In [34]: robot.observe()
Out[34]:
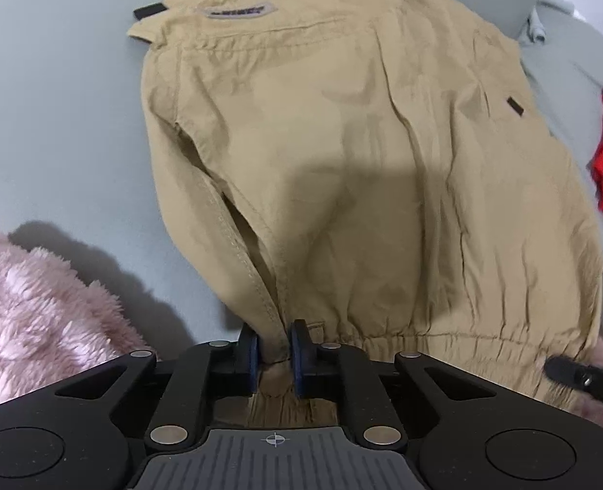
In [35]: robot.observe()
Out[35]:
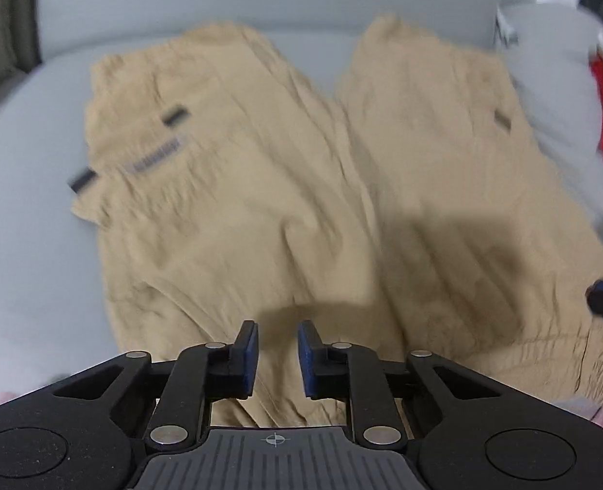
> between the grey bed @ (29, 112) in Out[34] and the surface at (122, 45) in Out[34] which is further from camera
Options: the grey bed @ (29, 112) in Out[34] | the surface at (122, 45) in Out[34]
the surface at (122, 45) in Out[34]
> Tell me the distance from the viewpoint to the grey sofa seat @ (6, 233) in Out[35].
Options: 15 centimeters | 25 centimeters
25 centimeters
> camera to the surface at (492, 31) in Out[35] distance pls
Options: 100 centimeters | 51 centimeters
51 centimeters
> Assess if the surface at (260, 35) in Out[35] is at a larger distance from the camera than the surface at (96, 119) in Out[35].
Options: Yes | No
Yes
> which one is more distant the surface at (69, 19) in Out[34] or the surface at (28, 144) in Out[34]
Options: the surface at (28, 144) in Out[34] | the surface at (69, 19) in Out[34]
the surface at (69, 19) in Out[34]
